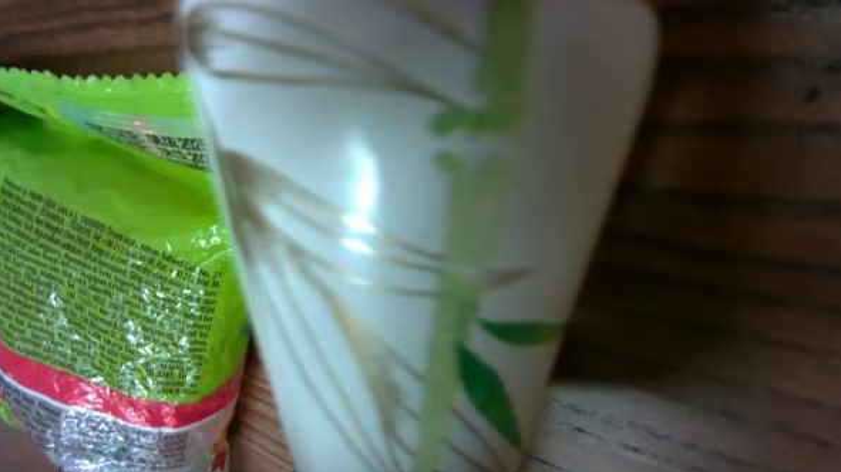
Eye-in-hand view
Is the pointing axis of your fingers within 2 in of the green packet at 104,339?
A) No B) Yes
A)
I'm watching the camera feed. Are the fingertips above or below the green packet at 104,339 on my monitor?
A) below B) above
A)
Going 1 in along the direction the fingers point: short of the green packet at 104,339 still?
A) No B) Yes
A)
